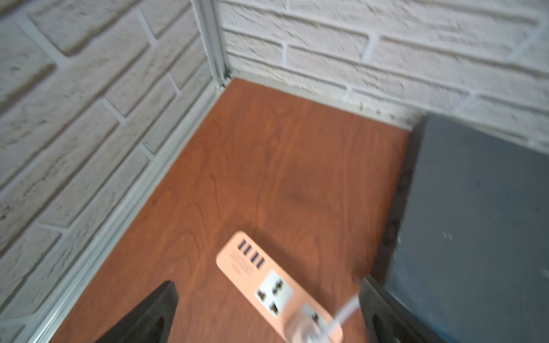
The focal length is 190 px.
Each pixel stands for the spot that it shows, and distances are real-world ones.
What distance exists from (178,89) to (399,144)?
423 mm

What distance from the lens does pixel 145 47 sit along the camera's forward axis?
0.945 ft

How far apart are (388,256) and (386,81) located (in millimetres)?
283

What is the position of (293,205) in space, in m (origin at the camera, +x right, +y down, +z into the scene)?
(0.036, 0.042, 0.298)

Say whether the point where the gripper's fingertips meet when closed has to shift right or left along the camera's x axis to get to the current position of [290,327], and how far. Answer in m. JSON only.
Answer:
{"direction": "right", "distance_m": 0.021}

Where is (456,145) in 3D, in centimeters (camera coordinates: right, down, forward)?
(27.7, -4.4, 28.6)

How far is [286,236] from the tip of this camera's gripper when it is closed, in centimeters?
18.7

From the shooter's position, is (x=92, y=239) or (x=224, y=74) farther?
(x=224, y=74)

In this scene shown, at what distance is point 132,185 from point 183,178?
109 mm

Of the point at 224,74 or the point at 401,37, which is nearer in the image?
the point at 401,37

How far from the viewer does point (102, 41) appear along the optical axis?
23.6 cm

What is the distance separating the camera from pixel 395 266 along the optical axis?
21.9 cm

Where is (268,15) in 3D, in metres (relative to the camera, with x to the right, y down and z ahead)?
(-0.003, -0.269, 0.343)

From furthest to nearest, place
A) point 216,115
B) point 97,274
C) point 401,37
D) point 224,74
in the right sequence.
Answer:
point 224,74
point 216,115
point 401,37
point 97,274

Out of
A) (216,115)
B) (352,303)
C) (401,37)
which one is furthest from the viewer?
(216,115)

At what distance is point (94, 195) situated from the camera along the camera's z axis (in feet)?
0.95

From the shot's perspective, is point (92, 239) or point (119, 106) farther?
point (92, 239)

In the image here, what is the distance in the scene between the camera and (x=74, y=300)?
0.27m

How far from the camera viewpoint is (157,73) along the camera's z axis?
12.64 inches

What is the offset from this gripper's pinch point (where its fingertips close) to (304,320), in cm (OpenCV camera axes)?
(3.6, 9.1, 10.8)

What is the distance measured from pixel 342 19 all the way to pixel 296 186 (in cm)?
25.6

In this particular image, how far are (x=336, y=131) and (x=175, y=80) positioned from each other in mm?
314

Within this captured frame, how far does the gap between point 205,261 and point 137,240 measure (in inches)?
4.24

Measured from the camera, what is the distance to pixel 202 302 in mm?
246

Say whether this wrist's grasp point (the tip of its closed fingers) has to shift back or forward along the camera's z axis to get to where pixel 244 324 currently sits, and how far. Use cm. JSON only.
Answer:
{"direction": "forward", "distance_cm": 13.9}

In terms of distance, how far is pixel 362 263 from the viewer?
0.855 feet

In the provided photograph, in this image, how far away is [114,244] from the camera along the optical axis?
0.28m
